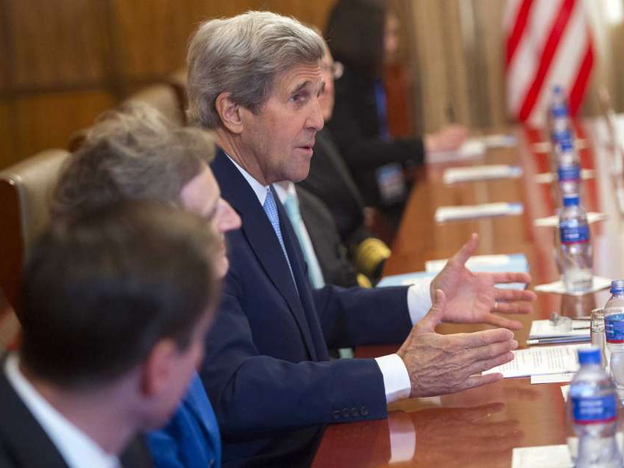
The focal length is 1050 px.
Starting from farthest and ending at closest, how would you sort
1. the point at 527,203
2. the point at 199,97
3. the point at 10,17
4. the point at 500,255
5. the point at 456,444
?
the point at 10,17, the point at 527,203, the point at 500,255, the point at 199,97, the point at 456,444

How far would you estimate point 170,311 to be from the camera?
1.23m

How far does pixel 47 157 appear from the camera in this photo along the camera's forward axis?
9.09ft

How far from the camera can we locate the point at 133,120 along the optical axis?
1.85 meters

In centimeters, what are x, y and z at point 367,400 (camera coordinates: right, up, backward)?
(11, -33, -205)

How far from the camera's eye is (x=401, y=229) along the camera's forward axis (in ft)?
13.0

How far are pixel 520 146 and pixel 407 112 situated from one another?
1909mm

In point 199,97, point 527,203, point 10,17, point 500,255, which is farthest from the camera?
point 10,17

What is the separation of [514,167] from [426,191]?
0.57 m

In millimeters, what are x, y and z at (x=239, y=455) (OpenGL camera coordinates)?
(-150, -458, -2162)

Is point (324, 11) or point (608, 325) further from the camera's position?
point (324, 11)

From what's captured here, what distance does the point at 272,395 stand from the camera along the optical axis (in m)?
2.06

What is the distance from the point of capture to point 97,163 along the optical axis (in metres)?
1.78

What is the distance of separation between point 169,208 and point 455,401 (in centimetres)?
98

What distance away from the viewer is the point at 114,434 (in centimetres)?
131

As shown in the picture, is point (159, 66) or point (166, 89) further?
point (159, 66)

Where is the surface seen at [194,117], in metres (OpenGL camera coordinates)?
(-0.29, 0.28, -2.54)

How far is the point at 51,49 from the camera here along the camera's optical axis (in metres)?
7.55

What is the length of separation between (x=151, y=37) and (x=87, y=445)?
6.67 m

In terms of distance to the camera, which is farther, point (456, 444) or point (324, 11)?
point (324, 11)

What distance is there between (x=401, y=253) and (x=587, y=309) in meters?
1.05

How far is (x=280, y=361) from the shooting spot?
6.95 feet

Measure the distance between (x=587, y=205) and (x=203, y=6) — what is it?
4.46 m
